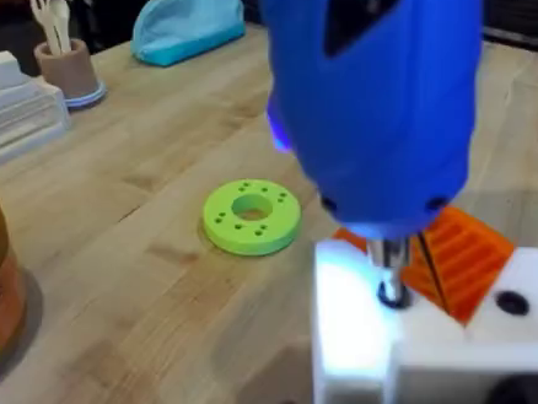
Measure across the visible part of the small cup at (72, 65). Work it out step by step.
True size ≈ 5.6 cm
Endpoints: (43, 76), (89, 60)
Size in pixels = √((89 - 43)² + (76 - 60)²) = 49 px
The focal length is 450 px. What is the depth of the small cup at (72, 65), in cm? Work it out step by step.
Depth = focal length · true size / size in pixels = 450 · 5.6 / 49 = 51.4 cm
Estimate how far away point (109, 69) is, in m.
0.66
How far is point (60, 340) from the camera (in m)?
0.31
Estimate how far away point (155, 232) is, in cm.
40.1
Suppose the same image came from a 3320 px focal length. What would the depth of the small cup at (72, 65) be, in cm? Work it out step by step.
Depth = focal length · true size / size in pixels = 3320 · 5.6 / 49 = 379.4 cm
